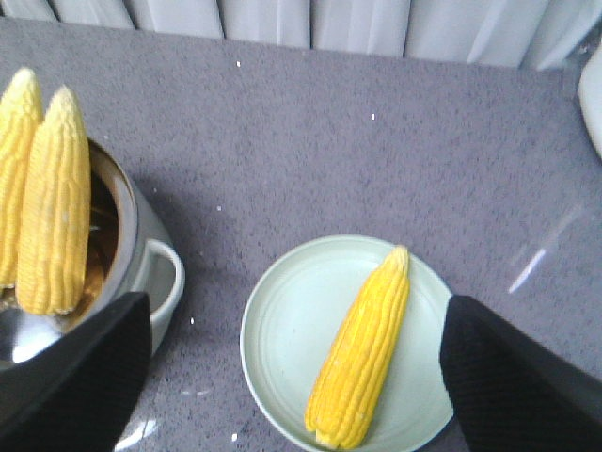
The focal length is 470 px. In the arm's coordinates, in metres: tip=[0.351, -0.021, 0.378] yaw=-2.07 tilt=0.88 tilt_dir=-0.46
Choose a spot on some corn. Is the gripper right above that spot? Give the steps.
Corn: at (343, 399)
Going straight down, the gripper lands at: (313, 422)
Gap right in the picture ~ 0.022 m
Gap up in the picture ~ 0.016 m
Picture right, in the arm's axes = (cos(yaw), sin(yaw)) = (cos(-2.07), sin(-2.07)) = (-0.479, -0.878)
Picture up, in the arm's axes = (-sin(yaw), cos(yaw)) = (0.878, -0.479)
Move = gap right * picture right + gap up * picture up = 0.022 * (-0.479, -0.878) + 0.016 * (0.878, -0.479) = (0.004, -0.027) m
New position = tip + move = (0.351, -0.021) + (0.004, -0.027) = (0.355, -0.048) m
Length of the move = sqrt(0.004**2 + (-0.027)**2) = 0.027 m
Lined up (within 0.02 m)? 0.027 >= 0.02, so no
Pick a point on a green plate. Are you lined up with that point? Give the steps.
Green plate: at (299, 301)
Going straight down, the gripper lands at: (313, 422)
Gap right in the picture ~ -0.013 m
Gap up in the picture ~ 0.106 m
Picture right, in the arm's axes = (cos(yaw), sin(yaw)) = (cos(-2.07), sin(-2.07)) = (-0.479, -0.878)
Picture up, in the arm's axes = (-sin(yaw), cos(yaw)) = (0.878, -0.479)
Move = gap right * picture right + gap up * picture up = -0.013 * (-0.479, -0.878) + 0.106 * (0.878, -0.479) = (0.099, -0.039) m
New position = tip + move = (0.351, -0.021) + (0.099, -0.039) = (0.450, -0.060) m
Length of the move = sqrt(0.099**2 + (-0.039)**2) = 0.106 m
Lined up (within 0.02 m)? 0.106 >= 0.02, so no
